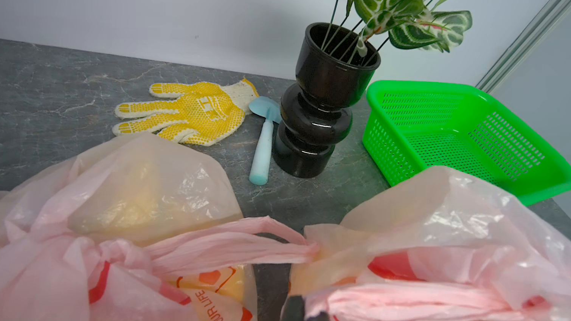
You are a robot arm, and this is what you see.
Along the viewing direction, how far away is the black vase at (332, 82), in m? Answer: 0.278 m
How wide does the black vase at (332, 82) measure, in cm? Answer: 9.4 cm
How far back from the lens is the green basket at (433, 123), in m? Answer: 0.586 m
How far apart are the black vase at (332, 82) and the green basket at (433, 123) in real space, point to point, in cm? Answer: 41.3 cm
